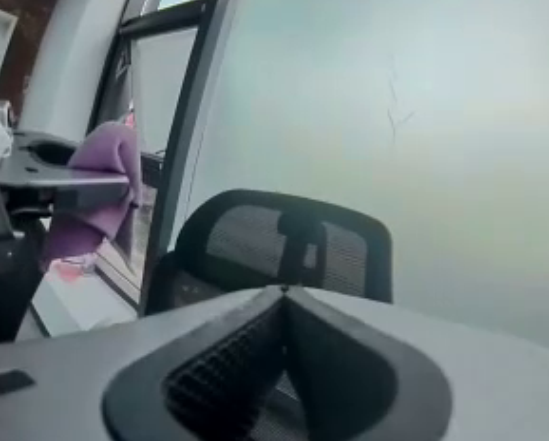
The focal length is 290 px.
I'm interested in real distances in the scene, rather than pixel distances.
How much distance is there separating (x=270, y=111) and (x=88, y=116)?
1.313 meters

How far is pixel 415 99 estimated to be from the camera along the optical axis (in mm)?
740

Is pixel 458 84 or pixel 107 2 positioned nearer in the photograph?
pixel 458 84

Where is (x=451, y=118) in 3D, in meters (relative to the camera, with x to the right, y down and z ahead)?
(0.505, -0.268, 0.694)

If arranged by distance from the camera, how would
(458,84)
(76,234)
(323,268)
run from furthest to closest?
(458,84) > (323,268) > (76,234)

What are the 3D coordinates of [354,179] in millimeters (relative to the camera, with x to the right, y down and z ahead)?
(248, -122, 865)

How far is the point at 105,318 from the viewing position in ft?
3.908

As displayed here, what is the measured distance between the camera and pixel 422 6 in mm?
677

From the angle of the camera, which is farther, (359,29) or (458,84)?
(359,29)

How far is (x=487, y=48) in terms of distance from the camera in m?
0.604

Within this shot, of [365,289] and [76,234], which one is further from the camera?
[365,289]

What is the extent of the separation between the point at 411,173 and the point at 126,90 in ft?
5.750

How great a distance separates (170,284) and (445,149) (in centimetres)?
75.6

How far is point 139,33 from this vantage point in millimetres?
1395

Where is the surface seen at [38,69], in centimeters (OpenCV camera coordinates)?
(-190.3, -107.2, 169.4)

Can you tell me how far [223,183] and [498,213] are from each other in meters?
0.952

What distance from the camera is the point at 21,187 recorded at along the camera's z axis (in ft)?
0.578

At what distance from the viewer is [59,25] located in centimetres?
152.8

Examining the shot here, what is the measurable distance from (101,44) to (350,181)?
1.739 m

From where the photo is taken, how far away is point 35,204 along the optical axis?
196mm

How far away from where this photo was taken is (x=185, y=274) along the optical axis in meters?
0.457

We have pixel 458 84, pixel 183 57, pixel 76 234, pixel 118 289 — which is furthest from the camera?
pixel 118 289

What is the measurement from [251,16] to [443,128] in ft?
3.004
